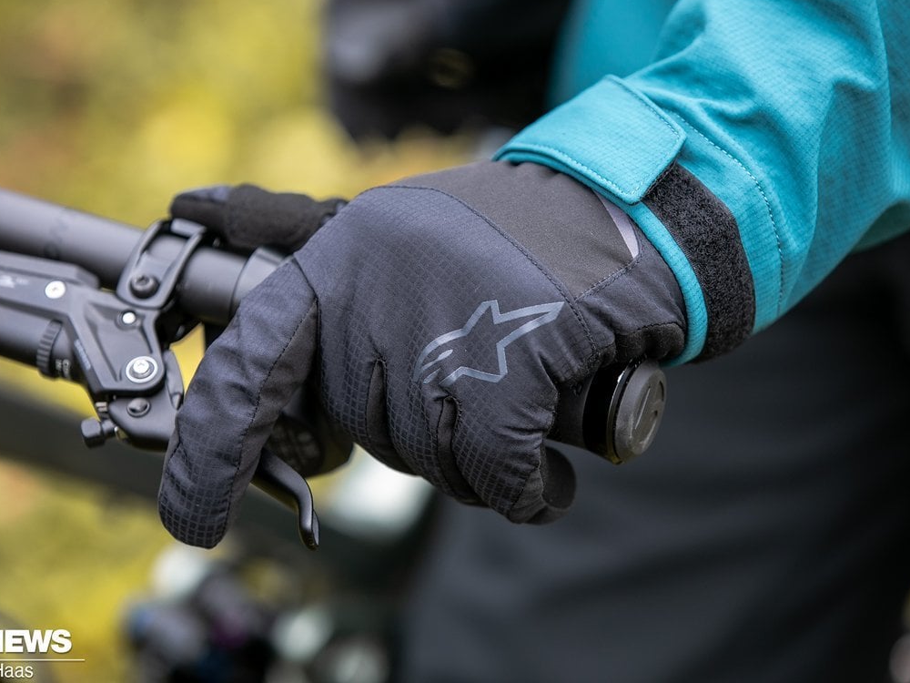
<question>i wonder if the waterproof cycling glove at pixel (425, 337) is wider than 0.052 meters
(yes/no)</question>
<answer>Yes</answer>
<question>To pick up the handlebar grip, how wide is it across (metres)? A rough figure will do.</question>
<answer>Around 0.03 meters, I'd say.</answer>
<question>For my lab report, what is the width of the velcro cuff strap (metres)? A rough figure will do.</question>
<answer>Close to 0.04 meters.</answer>
<question>Tell me the distance between the camera and the velcro cuff strap. Measure in metres. A rough figure will do.</question>
<answer>Close to 0.55 meters.</answer>
<question>The velcro cuff strap at pixel (602, 139) to the handlebar grip at pixel (614, 412), how far (metres)? A rough figure will do.</question>
<answer>Just about 0.10 meters.</answer>
<question>Kindly provide the distance between the jacket cuff at pixel (654, 201) and the waterproof cycling glove at pixel (425, 337). Measure in metres. A rough figure will do.</question>
<answer>Around 0.09 meters.</answer>
<question>How far off is the jacket cuff from whoever took this picture (metres)? A rough figure will do.</question>
<answer>The jacket cuff sits about 0.54 meters away.</answer>
